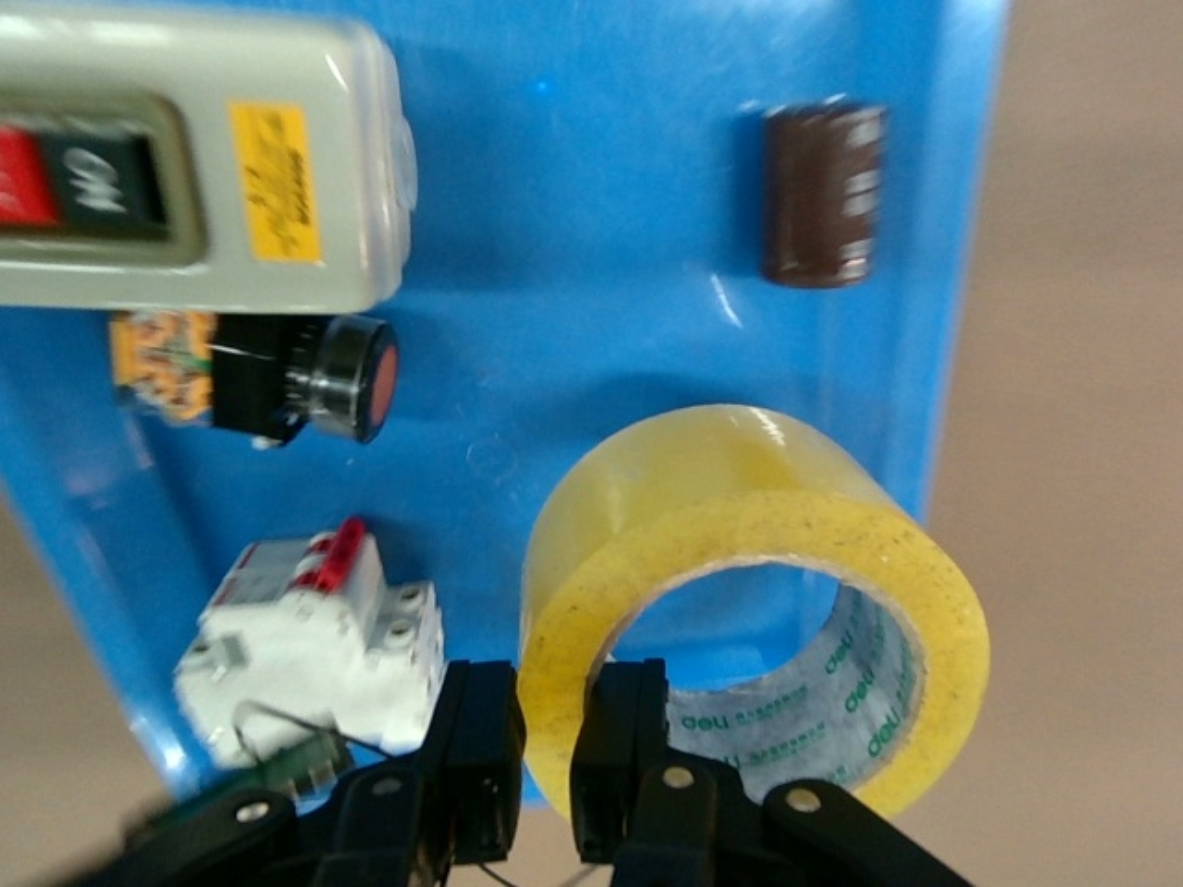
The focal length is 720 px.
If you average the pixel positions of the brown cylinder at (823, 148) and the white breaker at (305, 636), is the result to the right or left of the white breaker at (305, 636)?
Right
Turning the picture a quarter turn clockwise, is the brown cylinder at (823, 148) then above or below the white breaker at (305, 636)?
Below
